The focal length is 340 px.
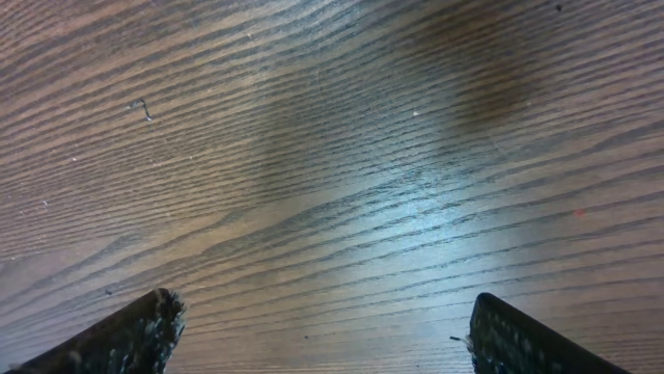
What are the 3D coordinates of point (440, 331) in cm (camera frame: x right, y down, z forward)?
(5.8, 7.6, 17.5)

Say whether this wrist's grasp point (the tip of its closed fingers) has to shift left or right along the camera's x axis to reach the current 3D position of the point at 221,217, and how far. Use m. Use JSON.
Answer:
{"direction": "left", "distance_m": 0.052}

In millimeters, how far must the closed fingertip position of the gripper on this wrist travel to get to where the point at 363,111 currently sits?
69

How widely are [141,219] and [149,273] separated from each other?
4.1 cm

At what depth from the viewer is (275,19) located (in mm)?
112

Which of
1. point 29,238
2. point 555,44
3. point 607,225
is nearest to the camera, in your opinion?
point 555,44

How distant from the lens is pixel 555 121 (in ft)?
0.367

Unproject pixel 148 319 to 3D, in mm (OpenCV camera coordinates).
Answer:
(-42, 31, 78)

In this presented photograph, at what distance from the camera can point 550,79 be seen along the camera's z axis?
0.348 ft

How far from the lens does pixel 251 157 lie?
0.141 meters

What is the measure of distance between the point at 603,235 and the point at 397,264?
3.20 inches

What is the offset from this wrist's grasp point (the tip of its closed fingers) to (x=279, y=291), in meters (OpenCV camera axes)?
(-0.027, 0.022, 0.086)

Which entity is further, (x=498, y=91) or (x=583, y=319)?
(x=583, y=319)

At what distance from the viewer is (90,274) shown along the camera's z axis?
0.206 m

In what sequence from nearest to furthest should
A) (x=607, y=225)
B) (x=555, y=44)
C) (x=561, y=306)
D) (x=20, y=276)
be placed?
(x=555, y=44) → (x=607, y=225) → (x=561, y=306) → (x=20, y=276)

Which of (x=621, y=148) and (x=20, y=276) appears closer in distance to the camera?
(x=621, y=148)

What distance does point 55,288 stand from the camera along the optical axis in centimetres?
22.2

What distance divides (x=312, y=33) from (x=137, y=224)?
134 millimetres

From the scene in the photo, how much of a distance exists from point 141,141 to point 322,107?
0.084 m

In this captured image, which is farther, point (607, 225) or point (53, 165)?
point (53, 165)

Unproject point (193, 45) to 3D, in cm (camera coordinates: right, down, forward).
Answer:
(-4.9, -5.1, 12.1)

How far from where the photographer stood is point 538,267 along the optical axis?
0.469 feet

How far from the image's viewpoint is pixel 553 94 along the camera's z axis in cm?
10.8

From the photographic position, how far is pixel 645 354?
0.514ft

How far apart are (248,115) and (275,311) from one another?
115 mm

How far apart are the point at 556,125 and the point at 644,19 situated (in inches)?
1.35

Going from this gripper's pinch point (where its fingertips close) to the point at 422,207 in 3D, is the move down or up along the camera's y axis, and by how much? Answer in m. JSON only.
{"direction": "up", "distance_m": 0.026}
